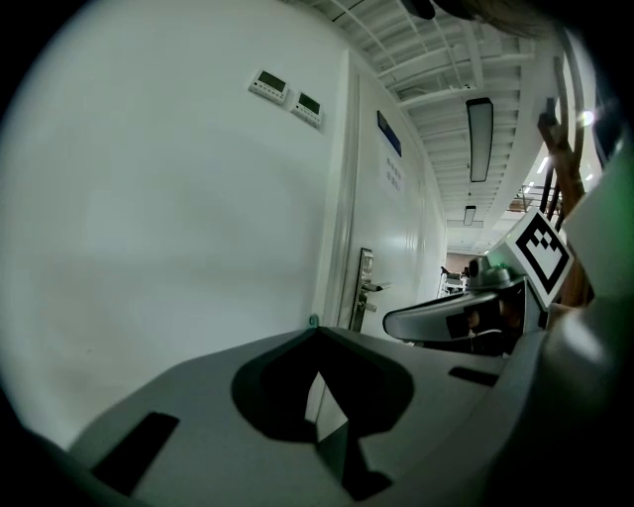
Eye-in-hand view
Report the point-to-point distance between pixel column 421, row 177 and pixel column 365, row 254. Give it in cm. 116.1 cm
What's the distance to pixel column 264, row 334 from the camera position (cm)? 27.7 cm
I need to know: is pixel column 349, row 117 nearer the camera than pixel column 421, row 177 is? Yes
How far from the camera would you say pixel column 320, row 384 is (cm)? 41.6 cm
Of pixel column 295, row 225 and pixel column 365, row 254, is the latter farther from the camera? Yes
